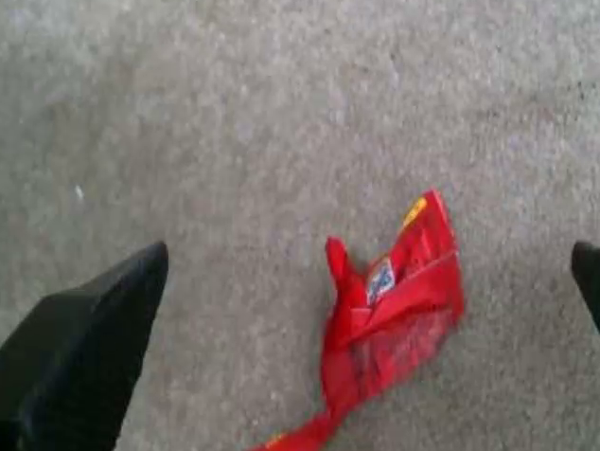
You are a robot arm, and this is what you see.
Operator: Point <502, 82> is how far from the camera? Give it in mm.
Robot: I'd say 207 millimeters.
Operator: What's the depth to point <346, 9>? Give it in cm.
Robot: Its depth is about 23.3 centimeters.
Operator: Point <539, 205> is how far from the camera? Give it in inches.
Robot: Its depth is about 7.4 inches.
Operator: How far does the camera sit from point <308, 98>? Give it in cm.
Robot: Estimated at 22.1 centimeters.
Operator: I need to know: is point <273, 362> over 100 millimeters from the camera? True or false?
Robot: true
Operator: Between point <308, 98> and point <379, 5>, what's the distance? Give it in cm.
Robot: They're about 5.2 centimeters apart.
